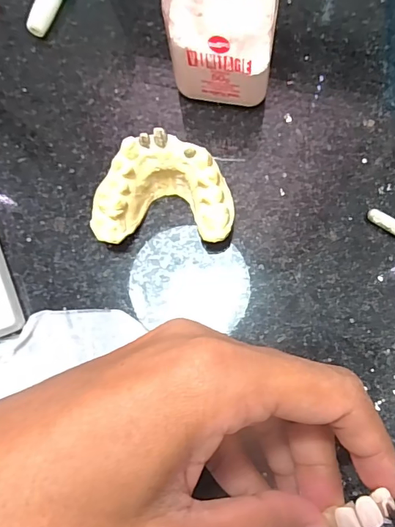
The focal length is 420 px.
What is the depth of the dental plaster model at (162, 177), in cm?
17.2
